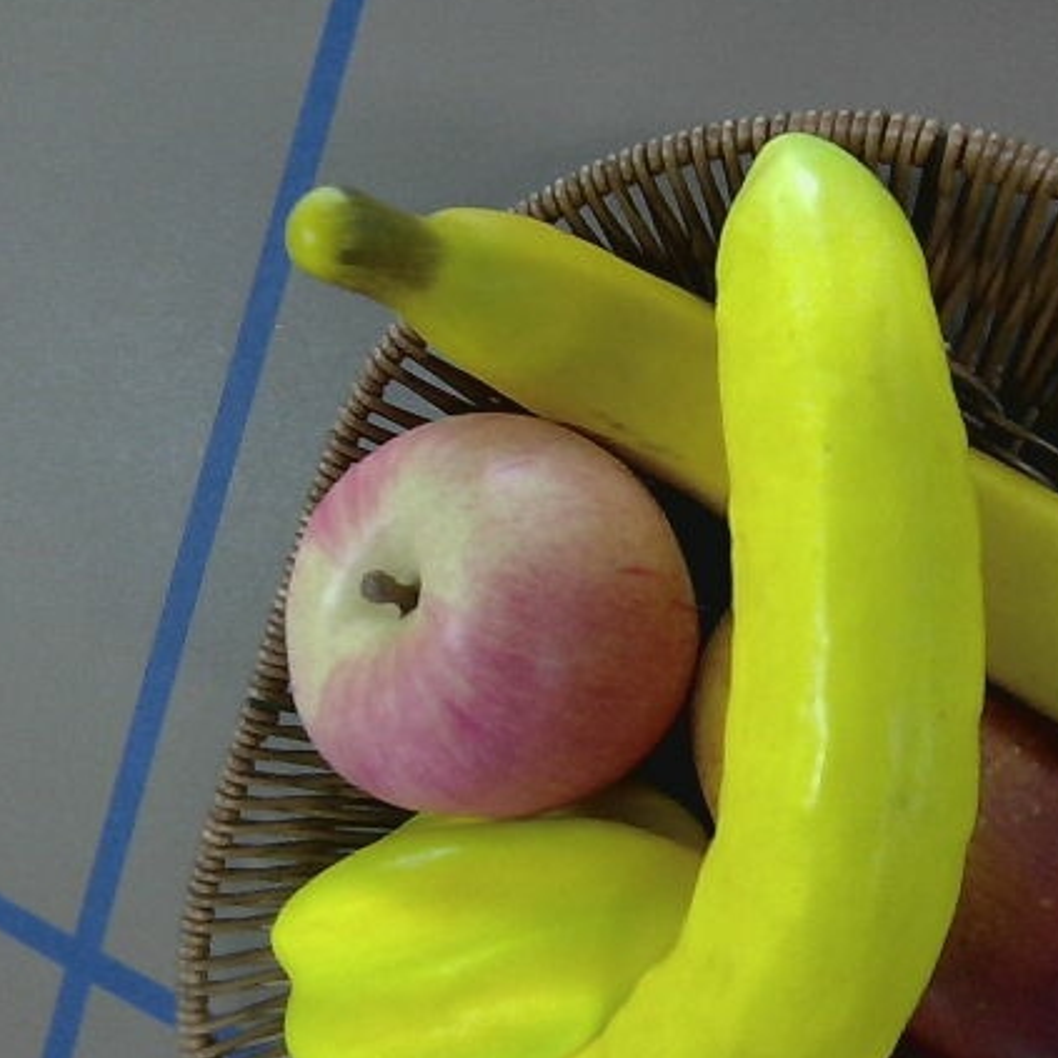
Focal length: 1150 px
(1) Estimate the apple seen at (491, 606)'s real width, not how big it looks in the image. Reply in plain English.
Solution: Edge to edge, the apple seen at (491, 606) spans 8.4 centimeters.
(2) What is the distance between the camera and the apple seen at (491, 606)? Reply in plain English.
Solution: The apple seen at (491, 606) lies at roughly 20.7 centimeters from the camera.
